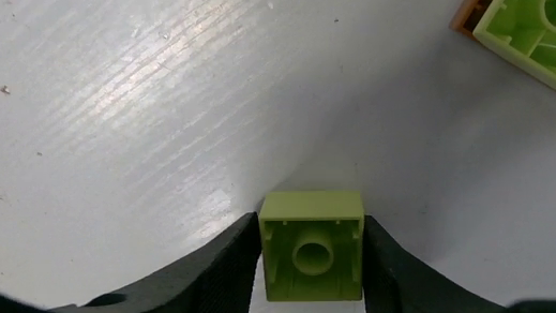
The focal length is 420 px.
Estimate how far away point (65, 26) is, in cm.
12.8
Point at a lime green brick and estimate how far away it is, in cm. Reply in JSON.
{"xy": [312, 228], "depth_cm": 13.1}
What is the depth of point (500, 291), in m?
0.161
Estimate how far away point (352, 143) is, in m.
0.140
